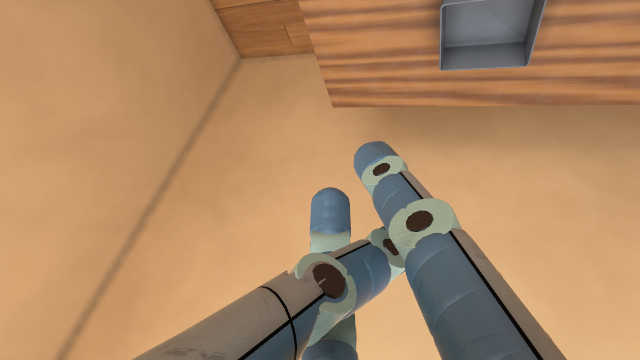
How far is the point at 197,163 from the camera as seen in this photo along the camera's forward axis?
5.430ft

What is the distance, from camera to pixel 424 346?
92.9 cm

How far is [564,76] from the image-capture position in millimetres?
777

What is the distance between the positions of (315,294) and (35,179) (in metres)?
1.441

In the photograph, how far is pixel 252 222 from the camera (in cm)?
134.8

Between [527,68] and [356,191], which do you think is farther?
[356,191]

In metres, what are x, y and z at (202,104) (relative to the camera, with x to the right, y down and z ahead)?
(-0.666, -0.428, 1.831)

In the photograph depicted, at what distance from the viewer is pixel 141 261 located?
139.5 centimetres

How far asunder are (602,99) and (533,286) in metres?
0.533

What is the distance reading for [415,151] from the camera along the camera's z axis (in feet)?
4.334

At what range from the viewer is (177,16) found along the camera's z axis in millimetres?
1626

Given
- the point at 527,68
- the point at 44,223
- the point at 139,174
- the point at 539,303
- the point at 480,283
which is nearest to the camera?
the point at 480,283

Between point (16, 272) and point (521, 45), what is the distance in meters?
1.644

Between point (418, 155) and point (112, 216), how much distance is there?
1.320 m

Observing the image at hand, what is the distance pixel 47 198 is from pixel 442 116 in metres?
1.559

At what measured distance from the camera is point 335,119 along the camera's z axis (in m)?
1.556

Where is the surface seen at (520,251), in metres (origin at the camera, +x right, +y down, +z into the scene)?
(0.621, 0.221, 1.000)

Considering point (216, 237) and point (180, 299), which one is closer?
point (180, 299)

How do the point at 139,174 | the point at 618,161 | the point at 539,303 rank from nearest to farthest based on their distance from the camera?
1. the point at 539,303
2. the point at 618,161
3. the point at 139,174

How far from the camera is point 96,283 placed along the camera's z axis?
134.8 cm

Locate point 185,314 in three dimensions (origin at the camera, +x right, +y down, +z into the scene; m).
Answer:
(-0.498, 0.498, 1.196)

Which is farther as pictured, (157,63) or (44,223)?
(157,63)

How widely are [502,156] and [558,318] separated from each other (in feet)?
1.853
